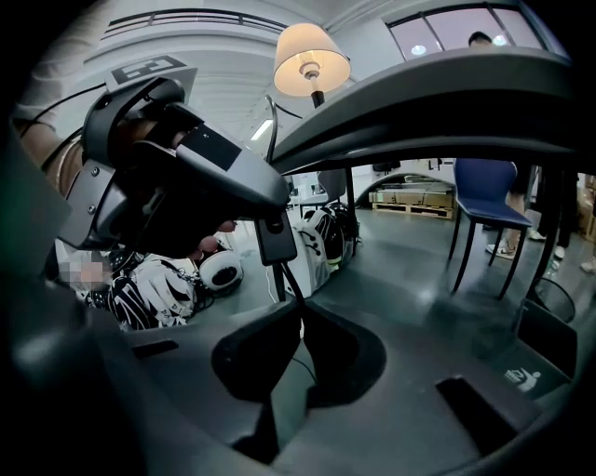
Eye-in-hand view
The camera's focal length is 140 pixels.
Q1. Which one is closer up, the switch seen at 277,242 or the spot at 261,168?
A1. The spot at 261,168.

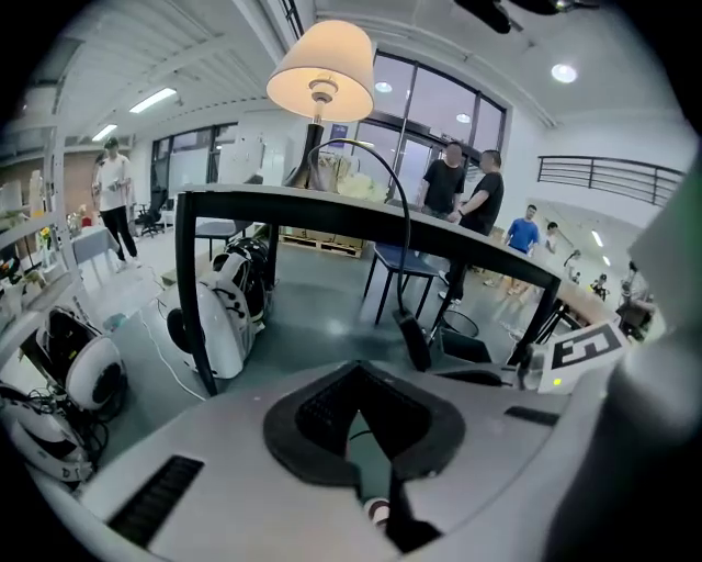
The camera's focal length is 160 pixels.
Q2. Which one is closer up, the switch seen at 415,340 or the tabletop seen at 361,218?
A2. The switch.

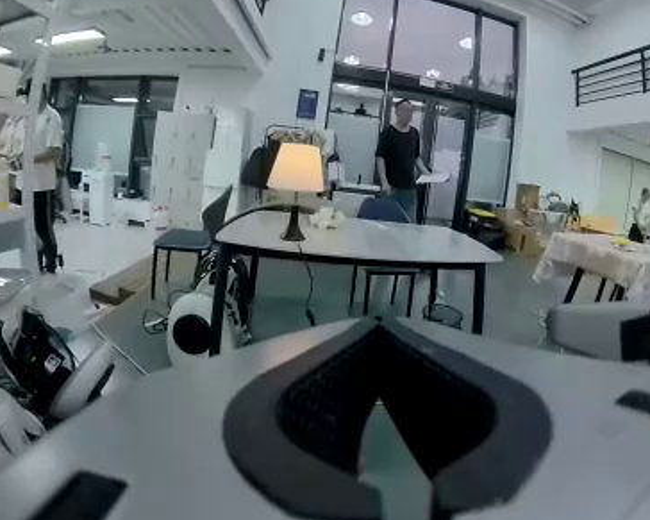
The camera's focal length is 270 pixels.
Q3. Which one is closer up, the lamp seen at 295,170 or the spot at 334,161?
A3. The lamp seen at 295,170.

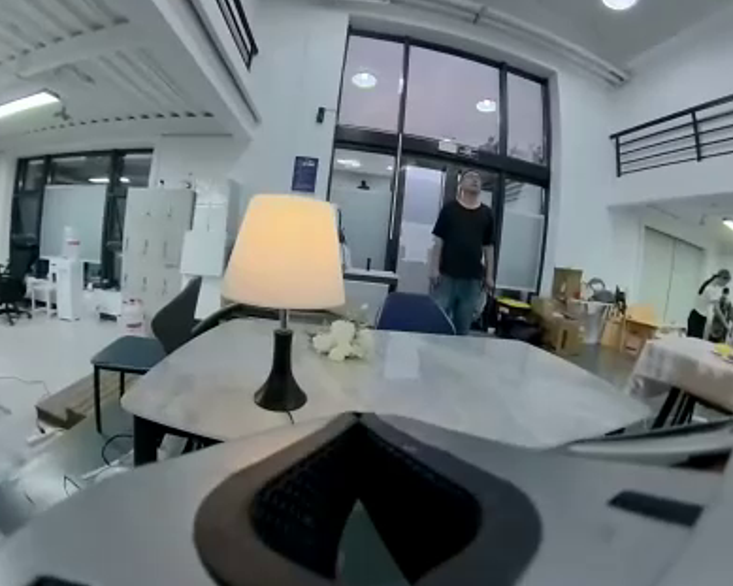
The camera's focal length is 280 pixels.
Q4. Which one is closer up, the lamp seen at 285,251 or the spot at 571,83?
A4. The lamp seen at 285,251.

